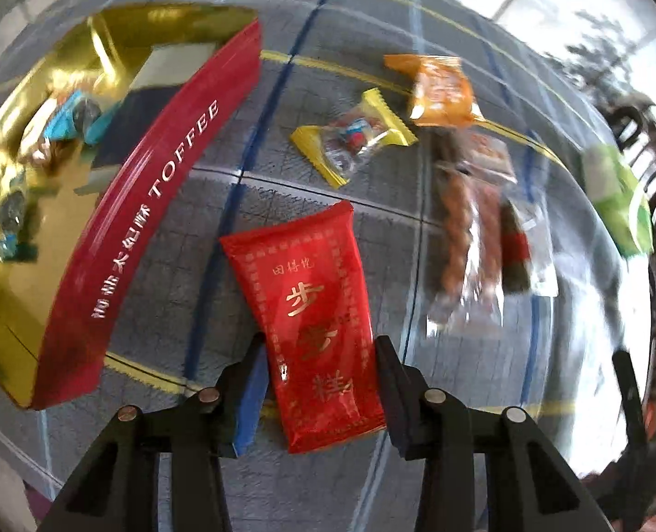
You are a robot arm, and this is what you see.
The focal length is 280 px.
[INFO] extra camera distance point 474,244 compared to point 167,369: 2.5 cm
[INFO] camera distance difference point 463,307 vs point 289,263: 2.2 cm
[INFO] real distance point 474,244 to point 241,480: 17.0 cm
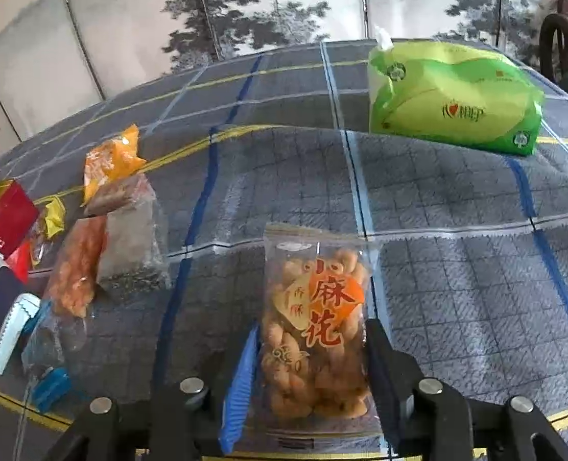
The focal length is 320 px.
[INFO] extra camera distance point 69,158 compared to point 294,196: 16.3 cm
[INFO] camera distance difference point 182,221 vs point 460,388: 10.2 cm
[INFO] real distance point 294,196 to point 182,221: 7.6 cm
